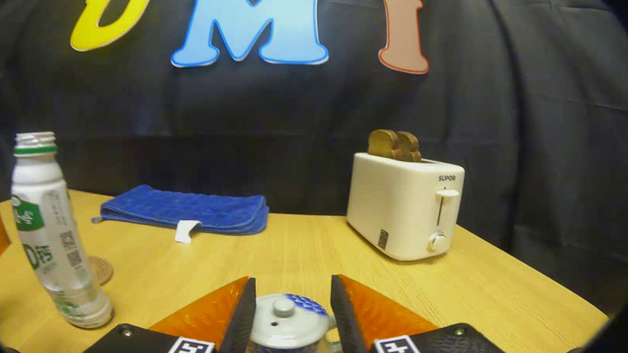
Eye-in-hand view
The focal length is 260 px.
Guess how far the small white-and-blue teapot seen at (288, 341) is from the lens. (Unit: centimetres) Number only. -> 9.7
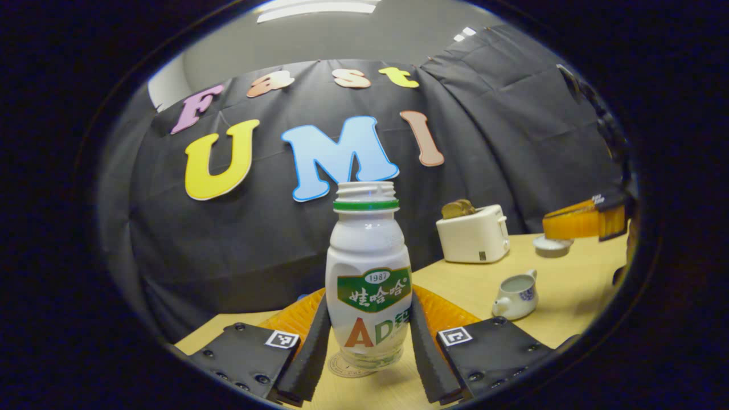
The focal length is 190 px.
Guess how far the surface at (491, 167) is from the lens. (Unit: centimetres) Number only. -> 64.2
